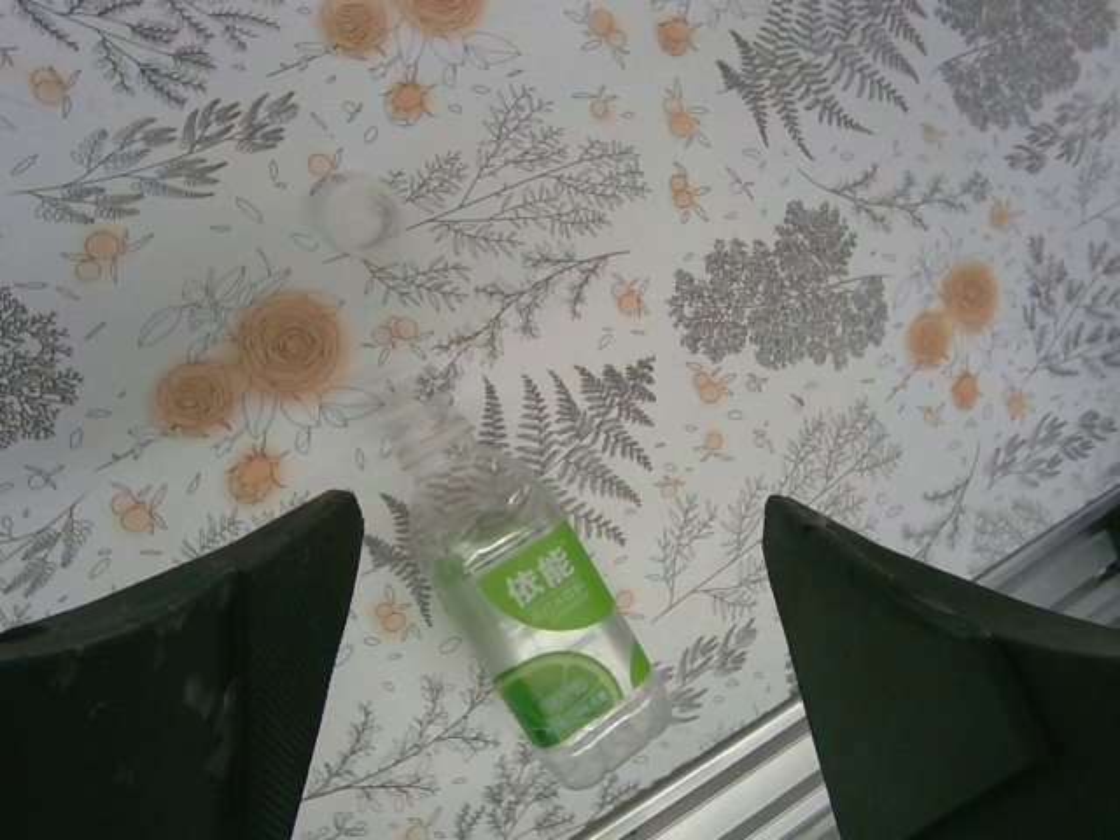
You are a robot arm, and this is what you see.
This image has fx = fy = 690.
Suppose the picture is shown in a mirror. Does the loose cap at column 356, row 212 then appear on the left? Answer in JSON.
Answer: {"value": "no"}
Which is horizontally closer to the image's right edge, the green bottle at column 543, row 641 or the loose cap at column 356, row 212? Answer in JSON.
Answer: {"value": "the green bottle"}
With scissors working up from the picture's bottom, which of the green bottle at column 543, row 641 or the loose cap at column 356, row 212 do they reach first? Answer in JSON.
Answer: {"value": "the green bottle"}
